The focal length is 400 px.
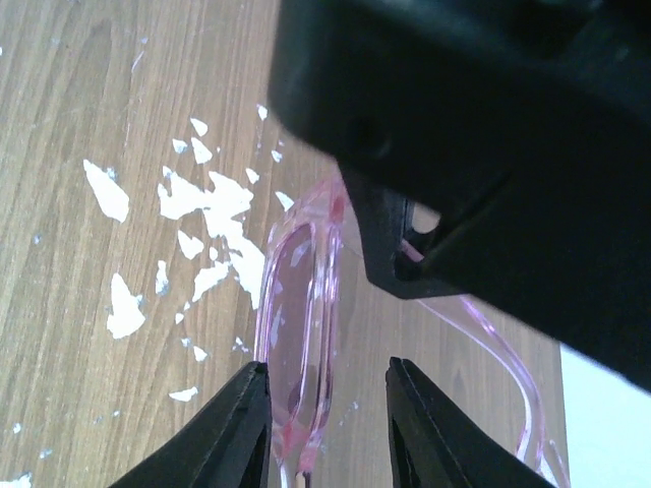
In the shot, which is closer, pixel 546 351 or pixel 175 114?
pixel 175 114

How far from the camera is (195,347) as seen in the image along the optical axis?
0.238m

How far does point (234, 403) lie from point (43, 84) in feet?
0.737

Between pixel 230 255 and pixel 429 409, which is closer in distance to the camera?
pixel 429 409

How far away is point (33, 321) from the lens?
0.192 meters

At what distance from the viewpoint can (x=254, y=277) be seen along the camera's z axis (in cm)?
26.9

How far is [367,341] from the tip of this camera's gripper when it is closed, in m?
0.232

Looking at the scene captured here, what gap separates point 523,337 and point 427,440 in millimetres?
465

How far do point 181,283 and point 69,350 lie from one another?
0.215 ft

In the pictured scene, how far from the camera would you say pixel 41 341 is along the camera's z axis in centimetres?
19.3

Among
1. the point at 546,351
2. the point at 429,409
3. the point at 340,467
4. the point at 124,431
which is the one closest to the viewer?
the point at 429,409

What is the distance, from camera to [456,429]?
61mm

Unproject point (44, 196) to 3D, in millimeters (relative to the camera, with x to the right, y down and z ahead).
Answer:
(-146, -25, 203)

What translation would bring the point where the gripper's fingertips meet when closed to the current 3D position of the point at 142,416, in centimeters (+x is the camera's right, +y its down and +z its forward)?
(-10.1, 6.0, 11.9)

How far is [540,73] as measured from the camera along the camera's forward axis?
2.4 centimetres

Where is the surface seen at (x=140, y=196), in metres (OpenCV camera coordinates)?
(-0.109, -0.029, 0.232)

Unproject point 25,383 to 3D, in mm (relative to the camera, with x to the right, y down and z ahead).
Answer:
(-143, 66, 187)

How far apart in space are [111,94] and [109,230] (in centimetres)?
8.1

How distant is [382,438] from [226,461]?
0.286 meters

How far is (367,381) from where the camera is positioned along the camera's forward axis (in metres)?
0.315

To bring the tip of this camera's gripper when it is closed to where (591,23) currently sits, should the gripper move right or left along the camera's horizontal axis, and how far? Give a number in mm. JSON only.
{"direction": "right", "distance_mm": 18}

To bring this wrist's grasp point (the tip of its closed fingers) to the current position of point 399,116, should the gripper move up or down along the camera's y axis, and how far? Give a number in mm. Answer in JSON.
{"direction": "up", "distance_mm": 42}

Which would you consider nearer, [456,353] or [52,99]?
[52,99]

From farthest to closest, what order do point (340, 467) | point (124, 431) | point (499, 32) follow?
point (340, 467)
point (124, 431)
point (499, 32)

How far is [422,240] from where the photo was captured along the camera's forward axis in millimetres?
120

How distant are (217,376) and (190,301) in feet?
0.161

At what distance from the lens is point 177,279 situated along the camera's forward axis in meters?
0.237
